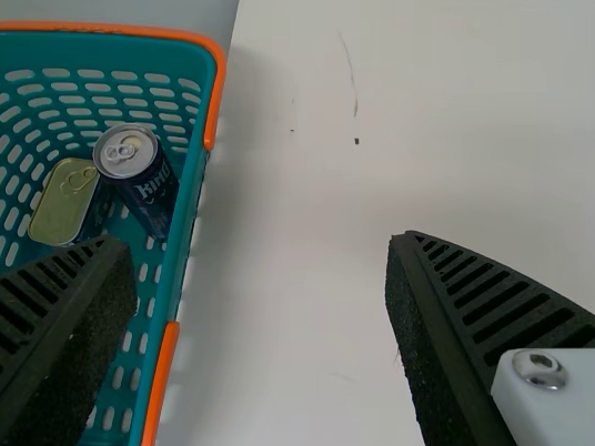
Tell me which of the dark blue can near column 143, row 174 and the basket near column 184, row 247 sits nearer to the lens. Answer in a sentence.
Comparing how far the dark blue can near column 143, row 174 and the basket near column 184, row 247 are from the camera, the nearer is the basket.
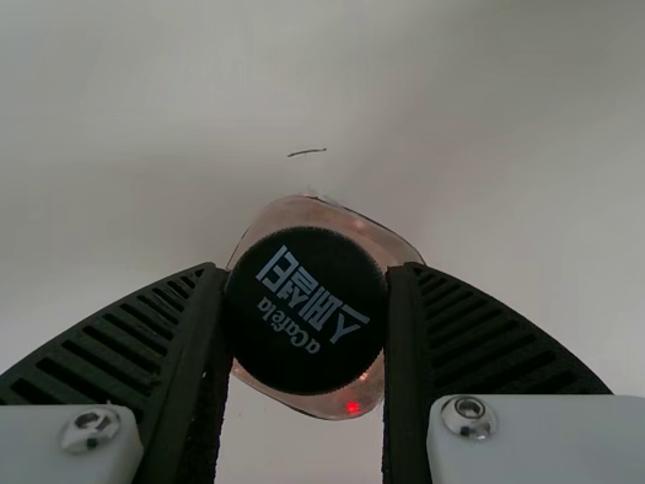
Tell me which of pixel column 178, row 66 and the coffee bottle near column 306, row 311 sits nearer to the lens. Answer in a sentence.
Comparing how far pixel column 178, row 66 and the coffee bottle near column 306, row 311 are from the camera, the nearer is the coffee bottle near column 306, row 311.
